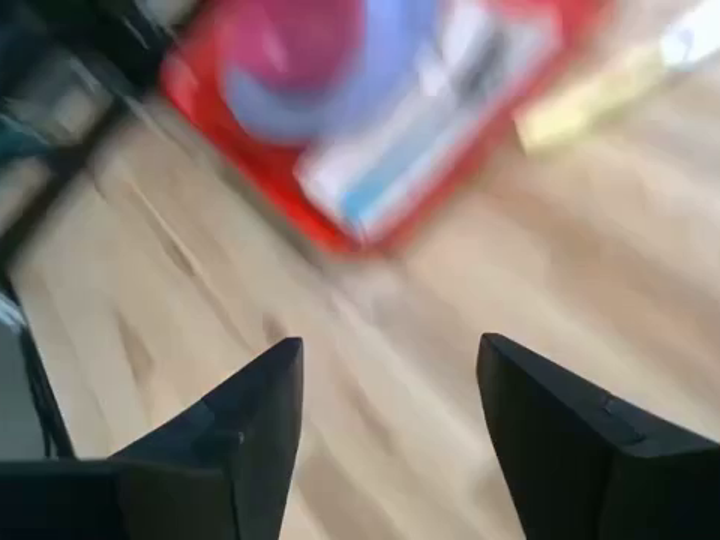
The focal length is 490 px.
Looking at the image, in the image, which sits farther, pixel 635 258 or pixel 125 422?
pixel 125 422

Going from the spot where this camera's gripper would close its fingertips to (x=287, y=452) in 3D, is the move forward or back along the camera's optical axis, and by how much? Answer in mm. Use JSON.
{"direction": "back", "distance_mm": 24}

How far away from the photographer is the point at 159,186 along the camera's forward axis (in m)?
0.600

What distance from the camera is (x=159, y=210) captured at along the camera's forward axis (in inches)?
22.93

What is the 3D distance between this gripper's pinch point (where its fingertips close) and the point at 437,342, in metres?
0.262

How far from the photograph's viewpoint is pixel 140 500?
0.036 meters

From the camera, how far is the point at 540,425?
0.076 meters

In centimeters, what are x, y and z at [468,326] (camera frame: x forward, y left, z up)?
(35.8, -7.9, -4.1)

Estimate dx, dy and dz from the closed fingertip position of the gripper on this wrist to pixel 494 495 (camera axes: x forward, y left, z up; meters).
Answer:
(0.201, -0.078, -0.125)

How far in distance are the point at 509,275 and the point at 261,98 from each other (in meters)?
0.331

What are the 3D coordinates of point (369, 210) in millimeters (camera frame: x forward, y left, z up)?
(412, -8, 50)

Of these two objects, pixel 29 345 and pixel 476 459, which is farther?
pixel 29 345

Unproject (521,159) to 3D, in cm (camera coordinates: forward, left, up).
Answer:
(38.6, -12.6, 8.6)

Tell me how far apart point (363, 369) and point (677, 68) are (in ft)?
1.044

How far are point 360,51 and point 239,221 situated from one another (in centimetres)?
21.4

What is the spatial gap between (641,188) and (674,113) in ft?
0.199

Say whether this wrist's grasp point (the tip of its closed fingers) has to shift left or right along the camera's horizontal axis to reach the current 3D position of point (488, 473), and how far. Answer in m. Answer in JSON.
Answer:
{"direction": "right", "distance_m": 0.076}

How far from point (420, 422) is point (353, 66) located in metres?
0.343

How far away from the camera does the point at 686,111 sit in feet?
1.119

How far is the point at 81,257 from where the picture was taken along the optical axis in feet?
2.058

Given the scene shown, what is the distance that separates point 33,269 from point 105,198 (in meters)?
0.154

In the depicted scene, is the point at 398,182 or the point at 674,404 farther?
the point at 398,182

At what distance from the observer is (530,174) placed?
1.241 ft

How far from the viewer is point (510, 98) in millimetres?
383

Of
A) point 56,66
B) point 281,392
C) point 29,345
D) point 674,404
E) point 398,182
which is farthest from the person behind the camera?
point 56,66

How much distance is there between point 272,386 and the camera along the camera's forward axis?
0.076 m

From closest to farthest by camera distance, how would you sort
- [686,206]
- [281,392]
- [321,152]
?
1. [281,392]
2. [686,206]
3. [321,152]
